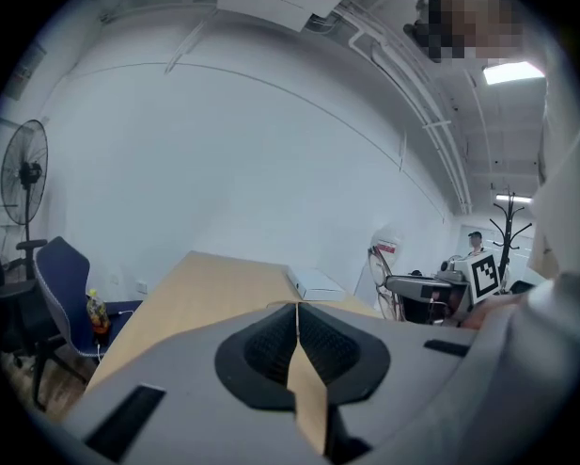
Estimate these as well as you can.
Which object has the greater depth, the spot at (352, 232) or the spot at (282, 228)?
the spot at (352, 232)
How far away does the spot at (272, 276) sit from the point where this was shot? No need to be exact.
844 millimetres
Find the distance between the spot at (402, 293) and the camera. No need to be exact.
179 millimetres
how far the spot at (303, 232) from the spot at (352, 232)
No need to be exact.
538 millimetres
